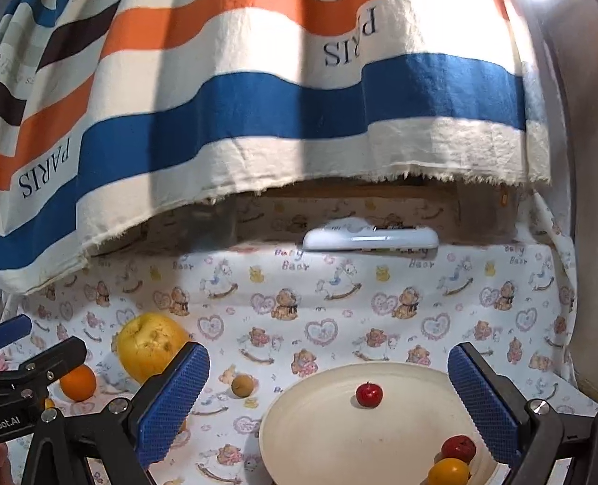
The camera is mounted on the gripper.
Of the two, pixel 363,317 and pixel 371,93, which is closest to the camera?
It looks like pixel 371,93 is nearer.

For this image, determine the depth of pixel 140,58. Give it in meters.
Roughly 0.227 m from the viewpoint.

How far does pixel 360,313 lie from the point of view of this shot? Give it in meters.
Roughly 0.299 m.

does pixel 501,200 exceed 0.6 m in distance from the camera
Write 1 for yes and 0 for no.
0

